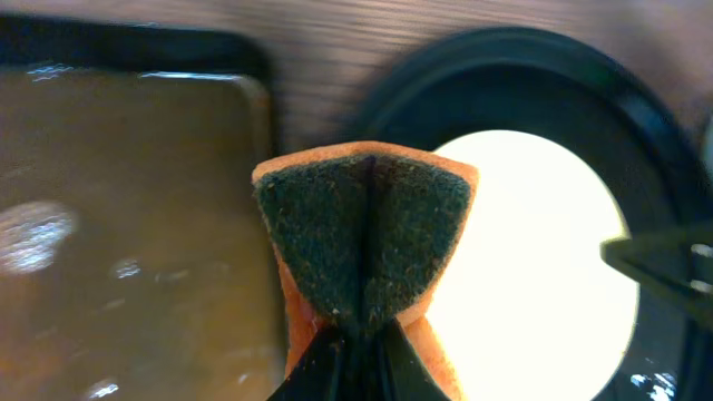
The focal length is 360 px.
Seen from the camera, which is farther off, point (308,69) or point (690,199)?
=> point (690,199)
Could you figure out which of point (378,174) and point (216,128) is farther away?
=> point (216,128)
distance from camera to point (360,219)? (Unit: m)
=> 0.084
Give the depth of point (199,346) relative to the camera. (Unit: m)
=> 0.195
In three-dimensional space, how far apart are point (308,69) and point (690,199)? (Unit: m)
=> 0.348
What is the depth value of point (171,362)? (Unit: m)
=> 0.190
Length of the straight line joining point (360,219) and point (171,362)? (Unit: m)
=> 0.167
